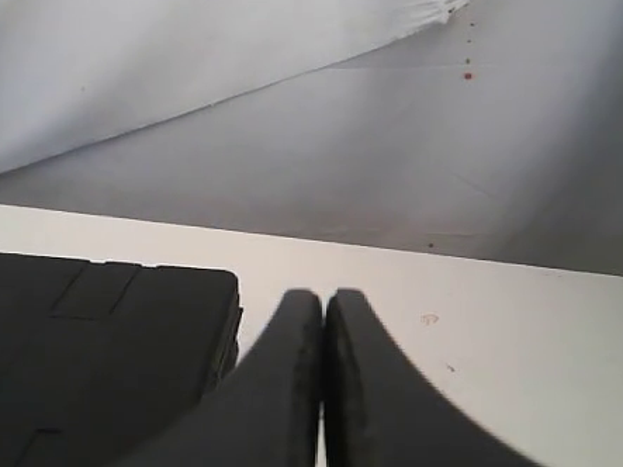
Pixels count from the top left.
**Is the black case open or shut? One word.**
Shut

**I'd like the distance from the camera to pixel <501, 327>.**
23.1 inches.

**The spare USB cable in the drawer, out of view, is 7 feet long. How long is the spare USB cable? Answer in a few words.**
7 feet

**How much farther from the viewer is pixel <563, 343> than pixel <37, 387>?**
7.2 inches.

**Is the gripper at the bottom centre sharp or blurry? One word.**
Blurry

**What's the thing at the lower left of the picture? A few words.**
a black box-like case

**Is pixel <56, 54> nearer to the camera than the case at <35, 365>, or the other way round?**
The case at <35, 365>.

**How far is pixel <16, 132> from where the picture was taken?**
36.5 inches.

